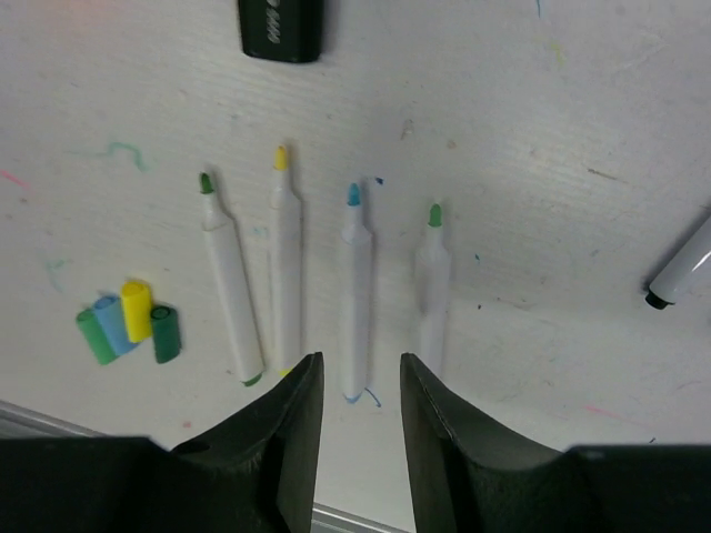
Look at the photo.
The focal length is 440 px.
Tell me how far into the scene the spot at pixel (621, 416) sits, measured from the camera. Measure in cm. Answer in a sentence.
In this image, the depth of the spot at pixel (621, 416) is roughly 19.7 cm.
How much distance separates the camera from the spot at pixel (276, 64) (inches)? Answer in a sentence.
Measured from the camera, the spot at pixel (276, 64) is 5.3 in away.
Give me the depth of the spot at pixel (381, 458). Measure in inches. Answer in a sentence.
The camera sees the spot at pixel (381, 458) at a depth of 10.0 in.
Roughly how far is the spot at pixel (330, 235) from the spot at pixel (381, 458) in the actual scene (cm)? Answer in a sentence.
As the crow flies, the spot at pixel (330, 235) to the spot at pixel (381, 458) is 14.9 cm.
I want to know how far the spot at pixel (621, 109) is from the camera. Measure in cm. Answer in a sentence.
The distance from the camera to the spot at pixel (621, 109) is 12.4 cm.
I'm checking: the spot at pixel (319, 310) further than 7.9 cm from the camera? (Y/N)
Y
